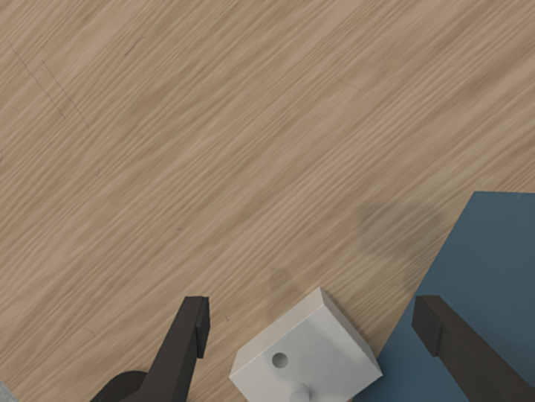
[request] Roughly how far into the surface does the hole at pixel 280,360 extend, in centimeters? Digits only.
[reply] 1.0
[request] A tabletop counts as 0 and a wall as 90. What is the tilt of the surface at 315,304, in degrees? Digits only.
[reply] 89
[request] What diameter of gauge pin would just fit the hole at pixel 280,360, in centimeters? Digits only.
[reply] 0.9
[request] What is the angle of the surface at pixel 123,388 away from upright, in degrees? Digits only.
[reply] 0
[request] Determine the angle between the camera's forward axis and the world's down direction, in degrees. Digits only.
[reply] 6
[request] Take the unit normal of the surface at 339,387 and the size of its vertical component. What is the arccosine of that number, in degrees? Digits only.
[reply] 0
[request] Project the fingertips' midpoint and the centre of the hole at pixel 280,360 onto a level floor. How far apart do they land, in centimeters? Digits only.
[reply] 5.2
